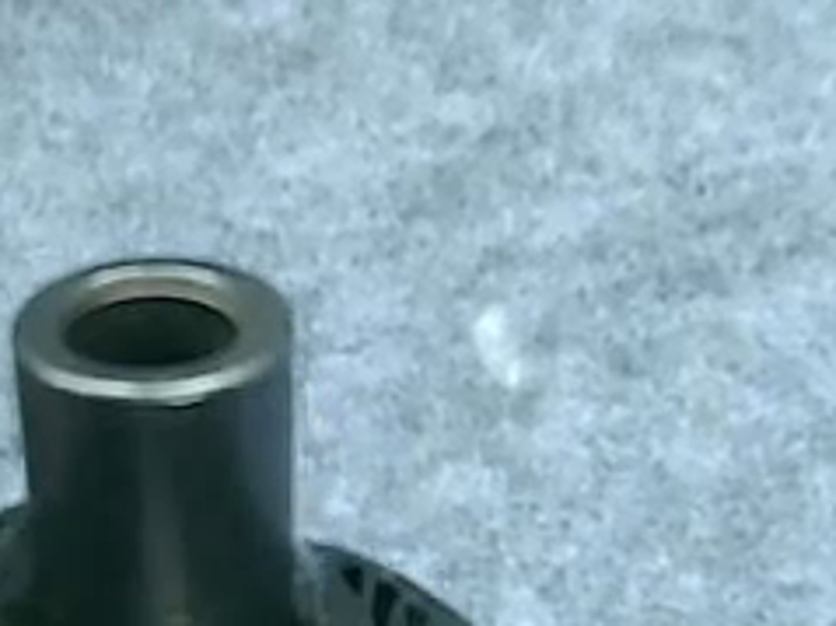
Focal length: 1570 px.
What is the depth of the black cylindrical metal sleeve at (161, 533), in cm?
10.8
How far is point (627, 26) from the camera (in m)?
0.18
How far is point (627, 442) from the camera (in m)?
0.17
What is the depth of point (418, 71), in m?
0.19
